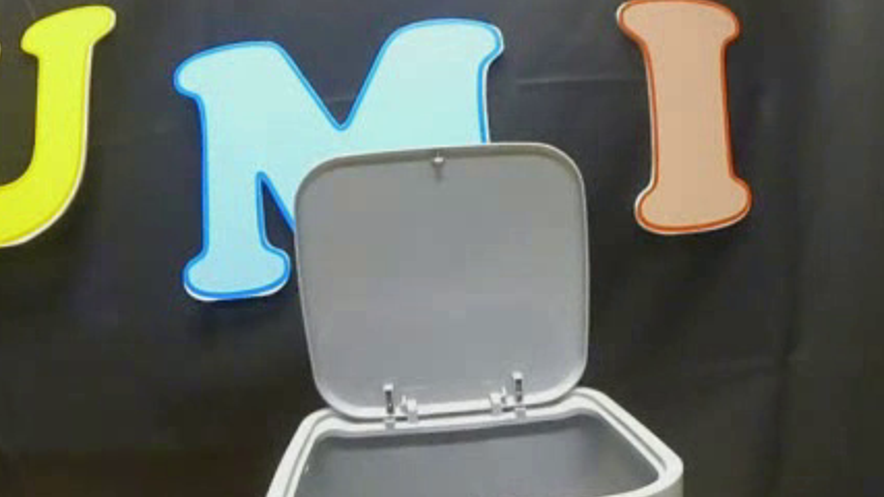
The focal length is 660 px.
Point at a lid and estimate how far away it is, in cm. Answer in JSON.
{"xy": [442, 228], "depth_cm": 42.1}
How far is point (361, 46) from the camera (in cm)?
61.9
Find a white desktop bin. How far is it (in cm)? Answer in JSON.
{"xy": [470, 493], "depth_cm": 45.9}
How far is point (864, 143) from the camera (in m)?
0.67
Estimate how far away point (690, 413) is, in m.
0.74
